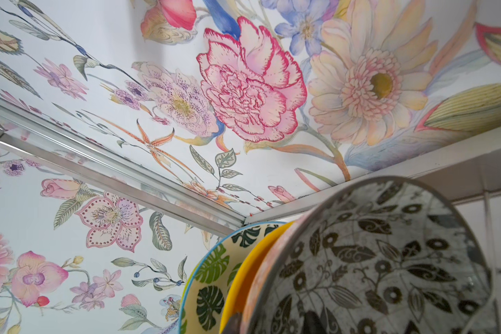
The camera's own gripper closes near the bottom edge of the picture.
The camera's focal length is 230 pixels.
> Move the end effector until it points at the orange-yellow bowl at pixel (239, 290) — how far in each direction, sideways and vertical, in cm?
Pointing the fingers straight at the orange-yellow bowl at pixel (239, 290) calls for a shift of 1.3 centimeters left and 0.6 centimeters up.
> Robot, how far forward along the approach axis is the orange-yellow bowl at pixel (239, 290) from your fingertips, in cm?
In the gripper's forward direction, the gap from the tips to the orange-yellow bowl at pixel (239, 290) measures 1.2 centimeters.
